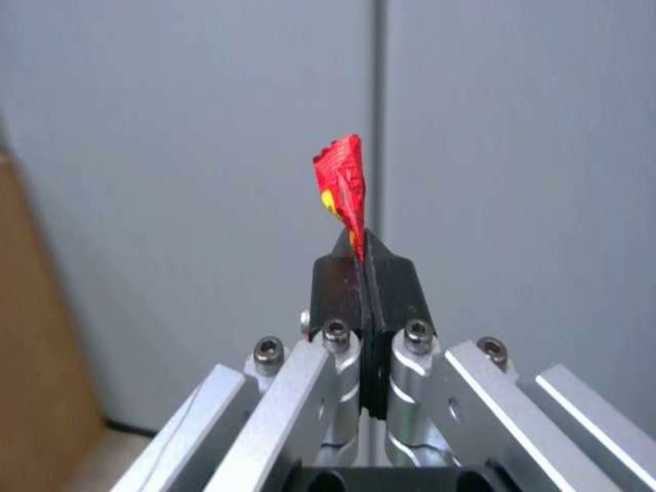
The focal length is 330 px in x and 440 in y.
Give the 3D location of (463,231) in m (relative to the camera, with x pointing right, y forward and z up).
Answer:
(0.153, 0.375, 0.012)

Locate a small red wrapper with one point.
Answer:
[344,184]

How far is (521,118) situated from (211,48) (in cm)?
33.5

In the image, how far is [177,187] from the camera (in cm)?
46.3

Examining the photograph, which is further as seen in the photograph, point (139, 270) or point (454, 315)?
point (139, 270)

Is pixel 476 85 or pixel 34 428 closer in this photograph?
pixel 476 85

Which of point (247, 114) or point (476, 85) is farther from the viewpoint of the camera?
point (247, 114)

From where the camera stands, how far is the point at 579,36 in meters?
0.285

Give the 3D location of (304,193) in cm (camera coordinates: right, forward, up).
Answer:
(-3.0, 41.3, 4.8)

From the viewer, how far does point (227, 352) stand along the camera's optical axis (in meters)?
0.558

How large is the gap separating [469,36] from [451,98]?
43 mm

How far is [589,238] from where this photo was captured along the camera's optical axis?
0.341 metres

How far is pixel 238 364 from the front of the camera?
22.12 inches

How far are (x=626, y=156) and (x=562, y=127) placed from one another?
60 millimetres

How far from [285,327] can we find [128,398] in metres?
0.405

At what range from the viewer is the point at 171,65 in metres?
0.401

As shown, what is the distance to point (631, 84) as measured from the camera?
0.287 metres

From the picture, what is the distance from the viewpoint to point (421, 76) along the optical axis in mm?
331
